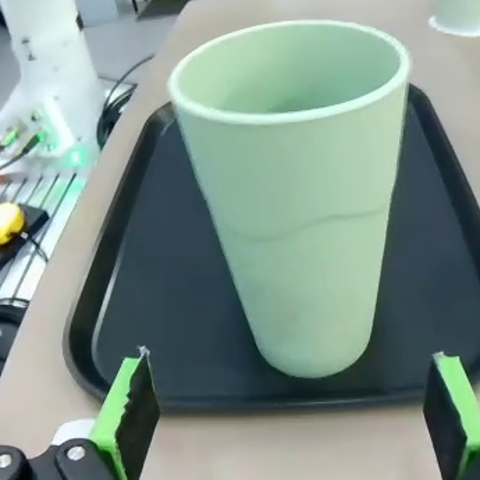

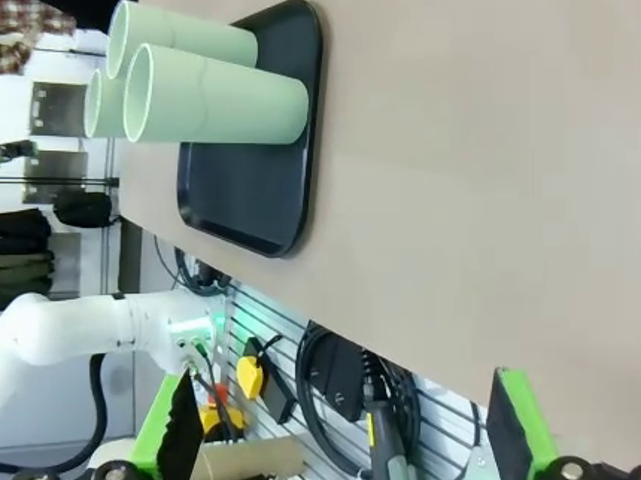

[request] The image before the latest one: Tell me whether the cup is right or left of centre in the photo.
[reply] right
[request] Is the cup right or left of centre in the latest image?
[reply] left
